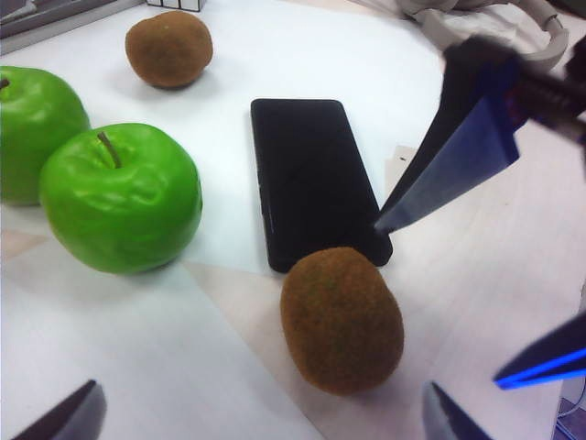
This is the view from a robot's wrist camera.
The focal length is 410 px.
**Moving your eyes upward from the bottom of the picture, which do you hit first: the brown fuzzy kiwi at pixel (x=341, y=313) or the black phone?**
The brown fuzzy kiwi.

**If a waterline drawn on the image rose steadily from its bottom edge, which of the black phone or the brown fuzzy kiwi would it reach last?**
The black phone.

